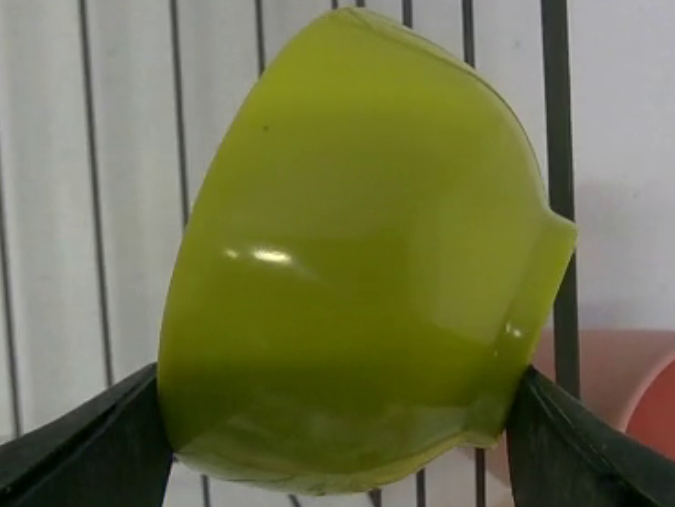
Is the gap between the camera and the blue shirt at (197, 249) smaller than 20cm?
I don't see a blue shirt.
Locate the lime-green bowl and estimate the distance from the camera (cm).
(351, 225), 11.5cm
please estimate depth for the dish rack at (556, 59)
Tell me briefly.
Roughly 21.0cm.
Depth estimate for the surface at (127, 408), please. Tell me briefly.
11.9cm from the camera.
